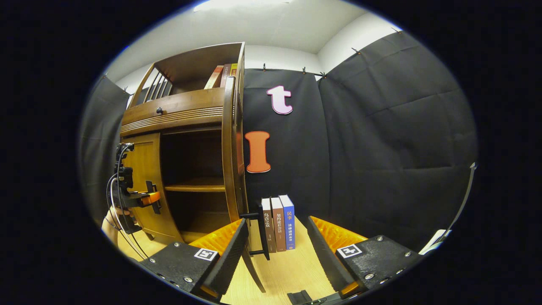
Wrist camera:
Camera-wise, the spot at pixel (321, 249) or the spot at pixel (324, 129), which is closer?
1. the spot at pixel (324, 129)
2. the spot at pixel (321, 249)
2
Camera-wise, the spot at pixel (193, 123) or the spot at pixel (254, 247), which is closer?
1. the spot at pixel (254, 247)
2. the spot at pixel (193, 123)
2
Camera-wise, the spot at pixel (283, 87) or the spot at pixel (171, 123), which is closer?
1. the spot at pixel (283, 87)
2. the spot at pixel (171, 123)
2
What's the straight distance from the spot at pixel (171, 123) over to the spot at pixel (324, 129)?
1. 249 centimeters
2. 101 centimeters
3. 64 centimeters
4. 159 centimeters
2
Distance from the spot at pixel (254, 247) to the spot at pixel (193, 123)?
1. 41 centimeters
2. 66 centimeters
2
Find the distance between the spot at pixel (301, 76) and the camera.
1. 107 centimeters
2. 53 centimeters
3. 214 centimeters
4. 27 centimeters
1
